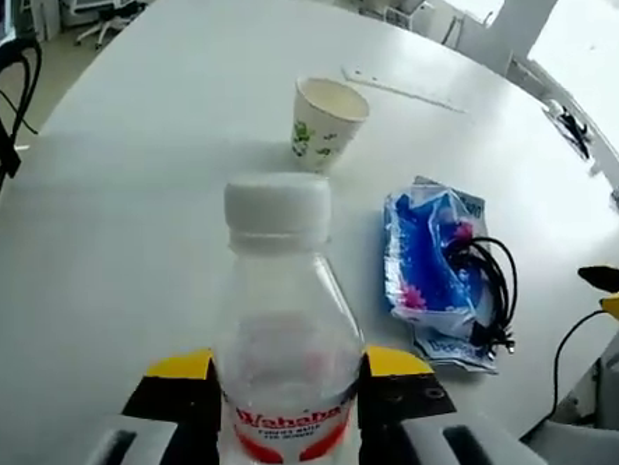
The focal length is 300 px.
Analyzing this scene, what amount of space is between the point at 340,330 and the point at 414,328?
161 mm

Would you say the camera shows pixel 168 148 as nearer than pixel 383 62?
Yes

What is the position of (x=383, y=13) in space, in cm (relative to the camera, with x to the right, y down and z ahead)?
(83.5, -230.4, 241.9)

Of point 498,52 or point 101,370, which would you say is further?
point 498,52

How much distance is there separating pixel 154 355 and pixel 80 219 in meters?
0.139

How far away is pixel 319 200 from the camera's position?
0.077 meters

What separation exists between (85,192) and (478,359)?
0.395m

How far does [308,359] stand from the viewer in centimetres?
8.8

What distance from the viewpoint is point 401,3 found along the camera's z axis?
2.356 m

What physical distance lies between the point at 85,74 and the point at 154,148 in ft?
0.801

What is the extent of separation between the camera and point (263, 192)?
0.237 feet

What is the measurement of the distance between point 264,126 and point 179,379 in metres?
0.299

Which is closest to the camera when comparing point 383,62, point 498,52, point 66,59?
point 383,62

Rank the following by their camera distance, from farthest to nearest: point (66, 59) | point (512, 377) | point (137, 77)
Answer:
1. point (66, 59)
2. point (137, 77)
3. point (512, 377)

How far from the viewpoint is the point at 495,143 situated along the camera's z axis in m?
0.517

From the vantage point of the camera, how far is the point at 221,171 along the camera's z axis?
0.273 metres

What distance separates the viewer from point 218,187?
26.2 cm

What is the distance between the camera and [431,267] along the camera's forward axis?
24.0 centimetres

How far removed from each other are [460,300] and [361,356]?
0.150 meters

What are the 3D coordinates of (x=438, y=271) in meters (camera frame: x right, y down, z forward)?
(0.110, 0.034, 0.234)

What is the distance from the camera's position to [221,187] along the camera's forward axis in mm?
263

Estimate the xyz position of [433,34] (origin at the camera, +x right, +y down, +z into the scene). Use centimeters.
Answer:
(158.3, -239.9, 278.1)

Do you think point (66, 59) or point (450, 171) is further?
point (66, 59)
